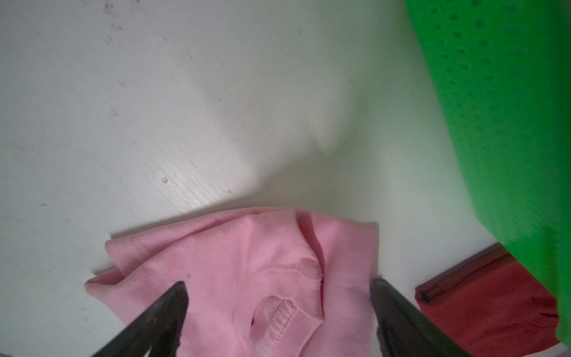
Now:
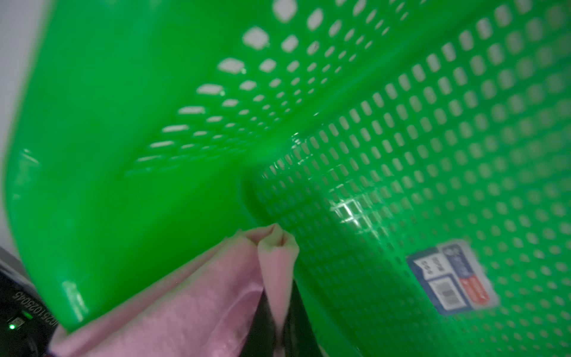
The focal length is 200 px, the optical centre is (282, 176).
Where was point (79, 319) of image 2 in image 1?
moved
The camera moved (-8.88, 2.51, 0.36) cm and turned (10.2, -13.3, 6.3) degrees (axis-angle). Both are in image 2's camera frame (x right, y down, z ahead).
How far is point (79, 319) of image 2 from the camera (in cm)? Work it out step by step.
In image 1: it moved, so can't triangulate
Depth by eye ≈ 8.1 cm
